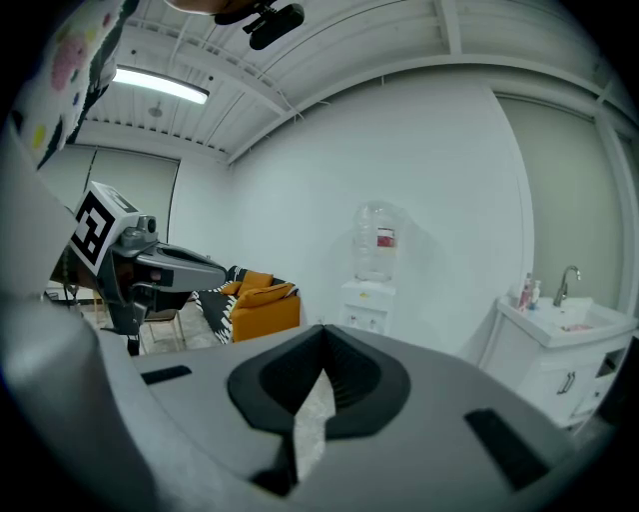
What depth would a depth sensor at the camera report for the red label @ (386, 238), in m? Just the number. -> 0.772
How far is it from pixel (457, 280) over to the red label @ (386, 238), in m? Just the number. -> 0.549
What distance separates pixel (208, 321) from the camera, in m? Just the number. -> 1.339
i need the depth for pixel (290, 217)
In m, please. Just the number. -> 1.588
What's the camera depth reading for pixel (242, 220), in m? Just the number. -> 2.271
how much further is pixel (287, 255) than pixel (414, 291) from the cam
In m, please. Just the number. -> 0.702
